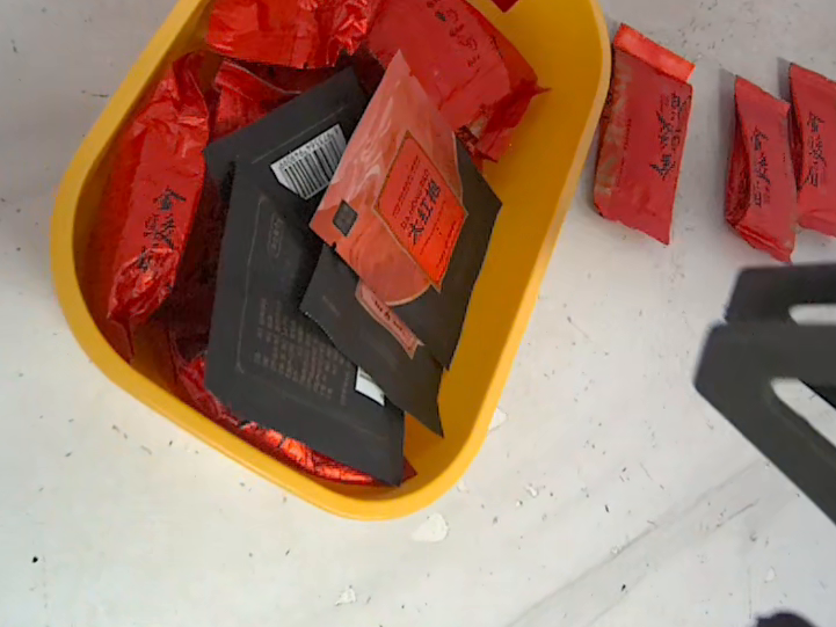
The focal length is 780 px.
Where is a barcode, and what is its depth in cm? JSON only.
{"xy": [309, 169], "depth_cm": 27.6}
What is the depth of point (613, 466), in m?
0.391
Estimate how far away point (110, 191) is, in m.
0.243
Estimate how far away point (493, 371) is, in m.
0.287
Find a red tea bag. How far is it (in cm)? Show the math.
Location: (648, 96)
Edge pixels: (628, 226), (657, 44)
Apparent size = sqrt((657 - 628)^2 + (226 - 44)^2) = 184 px
Actual size ≈ 10.3 cm
Distance from the camera = focal length * actual size / apparent size = 780 * 10.3 / 184 = 43.7 cm
